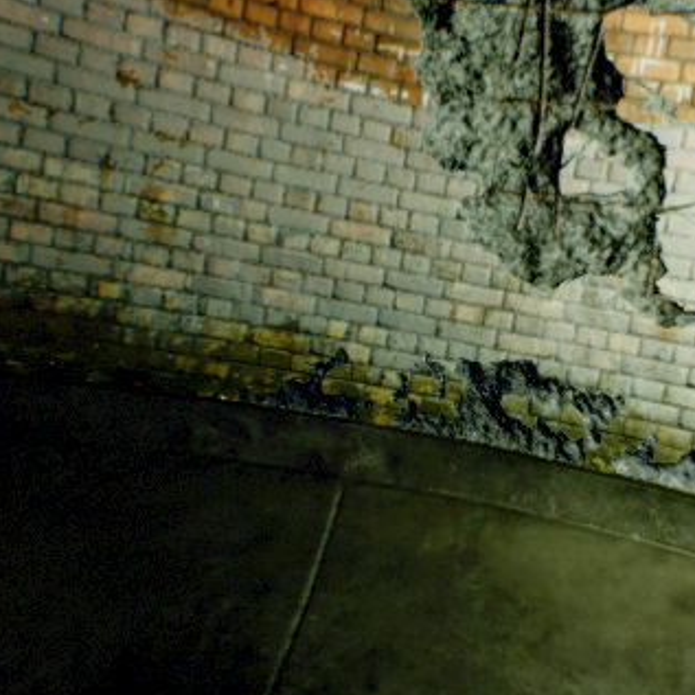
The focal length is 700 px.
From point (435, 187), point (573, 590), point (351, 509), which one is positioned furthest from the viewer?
point (435, 187)

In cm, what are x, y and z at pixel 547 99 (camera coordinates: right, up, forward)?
(91, 112, 309)

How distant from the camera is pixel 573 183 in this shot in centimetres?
307

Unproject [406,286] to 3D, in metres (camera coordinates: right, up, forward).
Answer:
(0.30, 0.28, 3.30)

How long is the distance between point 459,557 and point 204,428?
1.28 meters

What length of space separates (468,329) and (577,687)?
162 centimetres

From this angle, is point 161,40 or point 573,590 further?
point 161,40

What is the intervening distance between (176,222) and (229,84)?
64 centimetres

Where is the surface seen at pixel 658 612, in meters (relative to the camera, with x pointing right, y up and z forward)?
(1.19, -1.02, 2.48)

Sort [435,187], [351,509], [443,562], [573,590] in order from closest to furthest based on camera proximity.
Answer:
[573,590] < [443,562] < [351,509] < [435,187]

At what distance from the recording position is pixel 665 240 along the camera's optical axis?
2909mm

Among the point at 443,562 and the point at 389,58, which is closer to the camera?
the point at 443,562

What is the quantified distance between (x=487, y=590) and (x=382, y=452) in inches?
33.4

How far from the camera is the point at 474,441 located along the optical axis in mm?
3266

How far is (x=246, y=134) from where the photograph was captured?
3294 mm

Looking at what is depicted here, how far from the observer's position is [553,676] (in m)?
2.23

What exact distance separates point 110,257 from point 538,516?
2.17 meters

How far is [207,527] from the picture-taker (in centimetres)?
290

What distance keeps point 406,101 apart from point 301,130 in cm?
49

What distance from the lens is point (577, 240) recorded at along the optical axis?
3.07 meters

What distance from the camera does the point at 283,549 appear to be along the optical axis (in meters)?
2.83

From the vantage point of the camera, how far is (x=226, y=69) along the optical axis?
3245 millimetres

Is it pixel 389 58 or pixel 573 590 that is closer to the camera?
pixel 573 590
